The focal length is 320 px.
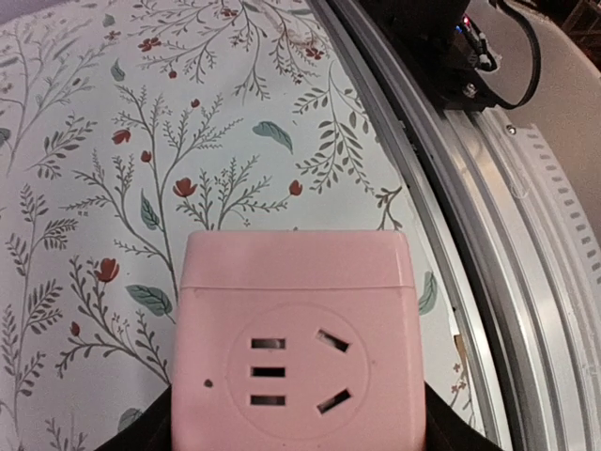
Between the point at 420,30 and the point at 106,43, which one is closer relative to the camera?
the point at 106,43

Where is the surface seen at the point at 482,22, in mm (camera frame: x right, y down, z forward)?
(245, -264, 321)

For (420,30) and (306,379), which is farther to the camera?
(420,30)

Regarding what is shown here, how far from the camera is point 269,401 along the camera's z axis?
0.061 meters

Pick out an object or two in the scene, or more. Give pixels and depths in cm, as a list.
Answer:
- pink cube (296, 338): 6.7 cm

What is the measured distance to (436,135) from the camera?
0.200 m

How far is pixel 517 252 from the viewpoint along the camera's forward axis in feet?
0.543

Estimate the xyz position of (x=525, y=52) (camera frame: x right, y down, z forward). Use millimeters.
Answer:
(300, -222, 308)

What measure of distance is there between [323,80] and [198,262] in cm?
17.4

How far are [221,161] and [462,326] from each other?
16.6cm

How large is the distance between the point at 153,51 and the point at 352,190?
18.1 cm

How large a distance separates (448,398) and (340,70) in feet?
0.708

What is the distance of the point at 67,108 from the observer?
17.0cm

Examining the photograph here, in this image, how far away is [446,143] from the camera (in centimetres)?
19.6

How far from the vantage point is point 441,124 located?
20.4 centimetres

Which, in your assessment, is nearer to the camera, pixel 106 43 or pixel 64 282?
pixel 64 282

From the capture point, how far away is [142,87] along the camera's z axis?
0.183m

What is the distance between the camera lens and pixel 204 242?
77mm
